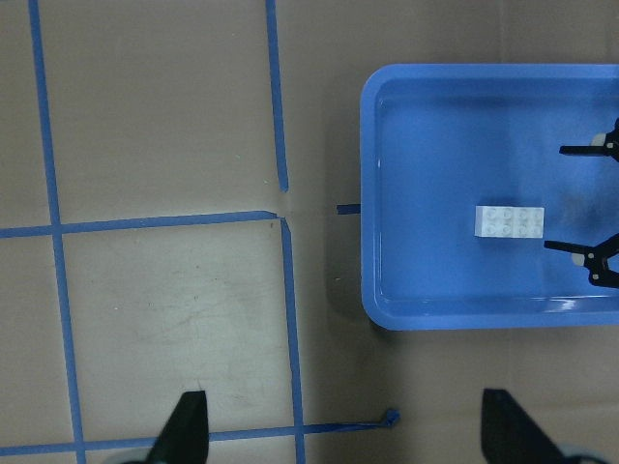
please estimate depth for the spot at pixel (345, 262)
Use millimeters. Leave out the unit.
485
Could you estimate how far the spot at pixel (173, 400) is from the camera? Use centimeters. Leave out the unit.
49.2
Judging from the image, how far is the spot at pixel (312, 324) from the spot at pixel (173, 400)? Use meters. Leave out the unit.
0.175
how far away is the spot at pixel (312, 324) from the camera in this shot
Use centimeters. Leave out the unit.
48.9
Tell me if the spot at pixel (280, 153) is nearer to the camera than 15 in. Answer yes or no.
No
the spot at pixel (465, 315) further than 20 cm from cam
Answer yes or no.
Yes
